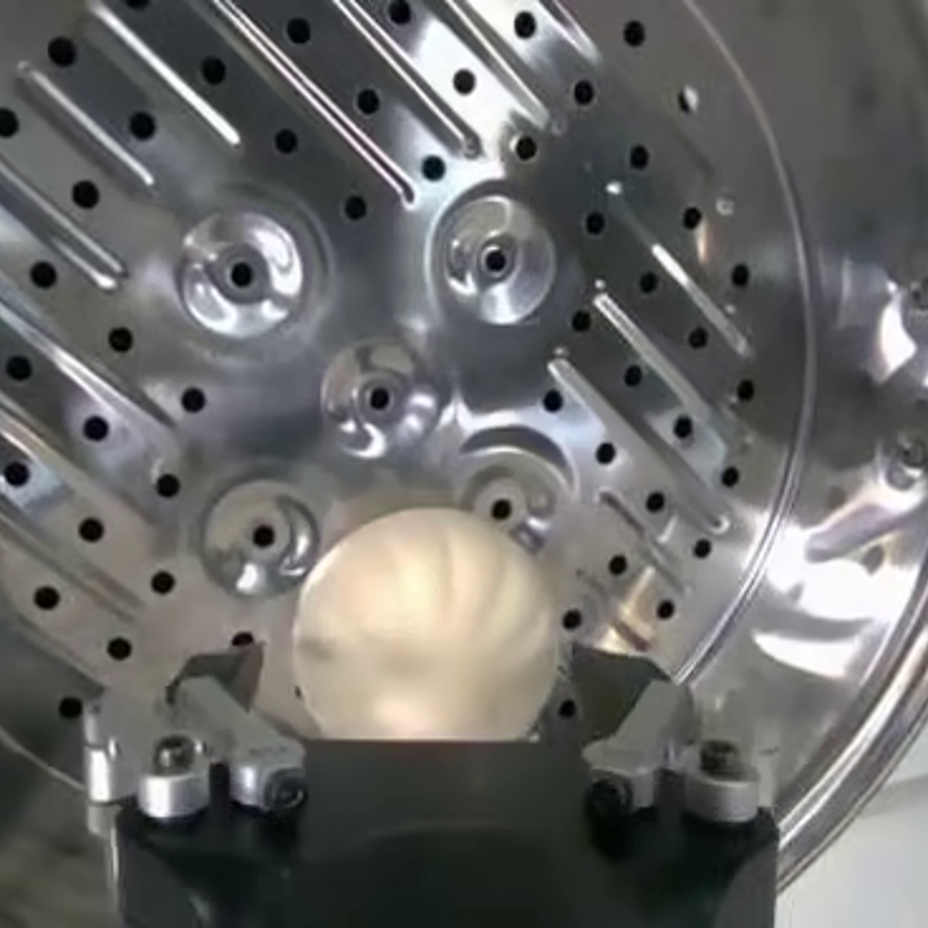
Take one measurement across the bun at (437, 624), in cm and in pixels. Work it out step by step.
Actual span: about 8.1 cm
Edges: (293, 624), (561, 624)
Span in the image = 561 - 293 = 268 px
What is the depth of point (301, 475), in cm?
23.6
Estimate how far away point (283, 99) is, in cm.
21.3
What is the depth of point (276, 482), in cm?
23.5
